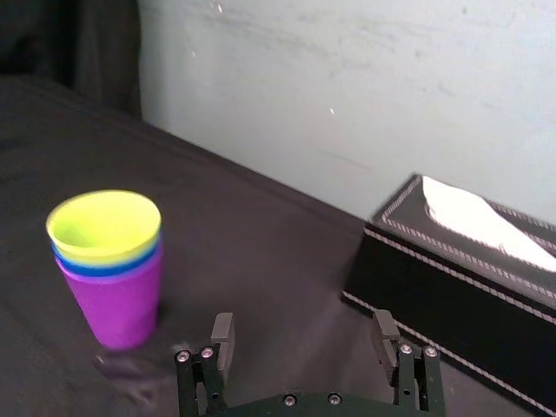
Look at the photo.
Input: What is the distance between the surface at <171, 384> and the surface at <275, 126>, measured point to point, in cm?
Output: ~63.4 cm
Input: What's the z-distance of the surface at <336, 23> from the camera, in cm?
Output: ~61.6 cm
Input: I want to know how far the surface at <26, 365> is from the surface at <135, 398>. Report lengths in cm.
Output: ~8.2 cm
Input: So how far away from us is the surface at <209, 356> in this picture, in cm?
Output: ~14.9 cm
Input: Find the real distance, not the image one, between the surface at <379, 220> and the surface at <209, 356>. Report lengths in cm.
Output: ~17.5 cm
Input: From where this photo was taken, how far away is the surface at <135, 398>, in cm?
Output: ~22.6 cm
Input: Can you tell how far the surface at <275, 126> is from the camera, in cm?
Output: ~78.1 cm
